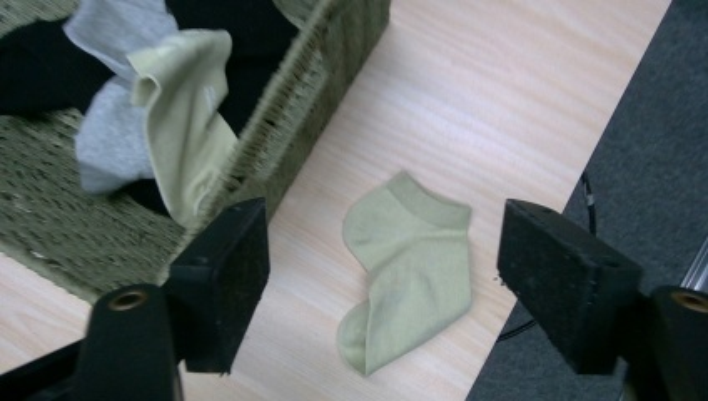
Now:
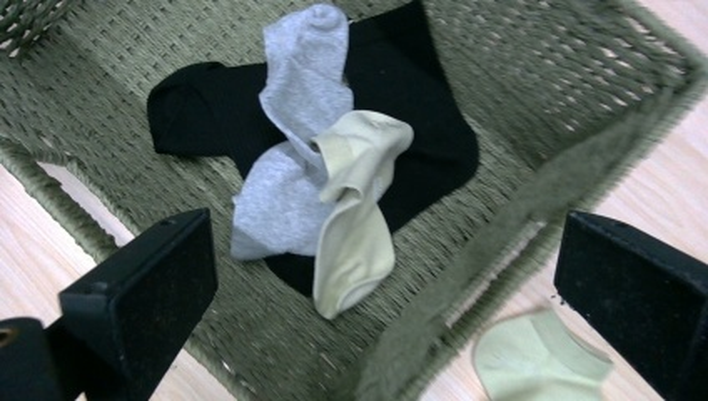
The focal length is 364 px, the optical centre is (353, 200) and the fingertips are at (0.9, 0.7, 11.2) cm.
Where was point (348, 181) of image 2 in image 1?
[144, 74]
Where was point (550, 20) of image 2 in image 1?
out of view
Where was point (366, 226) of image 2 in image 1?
[214, 137]
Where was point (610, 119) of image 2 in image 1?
out of view
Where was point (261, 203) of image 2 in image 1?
[98, 132]
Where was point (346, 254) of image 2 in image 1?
[199, 167]
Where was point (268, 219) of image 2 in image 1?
[109, 147]
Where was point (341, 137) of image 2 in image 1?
[151, 48]
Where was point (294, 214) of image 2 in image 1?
[135, 137]
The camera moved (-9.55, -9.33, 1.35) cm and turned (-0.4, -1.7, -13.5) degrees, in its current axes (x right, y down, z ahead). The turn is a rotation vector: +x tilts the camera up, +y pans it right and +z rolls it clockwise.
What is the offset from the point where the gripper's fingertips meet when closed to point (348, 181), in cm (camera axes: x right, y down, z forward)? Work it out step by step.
Same point in image 1: (144, 74)
Lens distortion: small
Corrected for the turn = (144, 74) rotated by (0.4, 1.7, 13.5) degrees = (192, 30)
Parallax in x = 192 - 348 = -156 px
Pixels from centre = 192 - 353 = -161 px
Depth = (focal length · move right - pixels from centre · move ahead) / parallax = (364 · (-9.55) - (-161) · 1.35) / (-156) = (-3476.2 - (-217.35)) / (-156) = -3258.85 / (-156) = 20.9 cm
Right of the camera = (x - centre x) · depth / focal length = (348 - 353) · 20.9 / 364 = -0.3 cm
Down from the camera = (y - centre y) · depth / focal length = (181 - 200) · 20.9 / 364 = -1.1 cm
From the fingertips = (right, down, depth) - fingertips = (-0.3, -1.1, 20.9) - (0.9, 0.7, 11.2) = (-1.2, -1.8, 9.7) cm
Between the fingers? no
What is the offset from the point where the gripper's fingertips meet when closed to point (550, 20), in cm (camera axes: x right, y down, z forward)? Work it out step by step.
Same point in image 1: out of view, so can't triangulate
Depth by eye ≈ 20.1 cm
Right of the camera = (x - centre x) · depth / focal length = (550 - 353) · 20.1 / 364 = 10.9 cm
Down from the camera = (y - centre y) · depth / focal length = (20 - 200) · 20.1 / 364 = -9.9 cm
From the fingertips = (right, down, depth) - fingertips = (10.9, -9.9, 20.1) - (0.9, 0.7, 11.2) = (10.0, -10.6, 8.9) cm
Between the fingers? no
